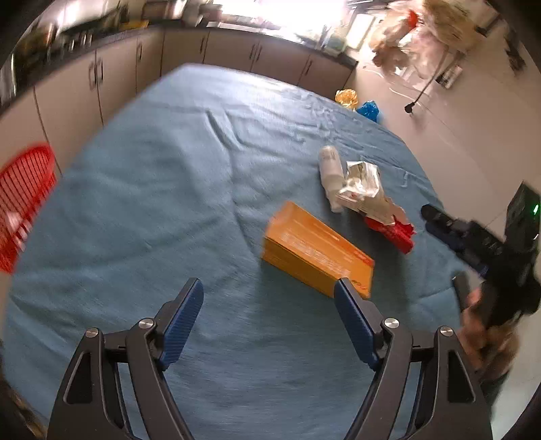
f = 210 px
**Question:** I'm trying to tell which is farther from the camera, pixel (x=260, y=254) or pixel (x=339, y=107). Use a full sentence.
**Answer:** Between pixel (x=339, y=107) and pixel (x=260, y=254), the one that lies farther from the camera is pixel (x=339, y=107).

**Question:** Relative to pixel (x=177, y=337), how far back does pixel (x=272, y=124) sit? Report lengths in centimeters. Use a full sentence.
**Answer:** Along the viewing axis, pixel (x=272, y=124) lies beyond pixel (x=177, y=337) by 23.9 cm.

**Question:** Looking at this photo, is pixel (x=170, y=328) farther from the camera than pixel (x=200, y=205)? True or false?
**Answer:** false

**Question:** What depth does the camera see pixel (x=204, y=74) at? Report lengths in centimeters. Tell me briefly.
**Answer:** Along the camera's viewing axis, pixel (x=204, y=74) is 37.7 cm out.

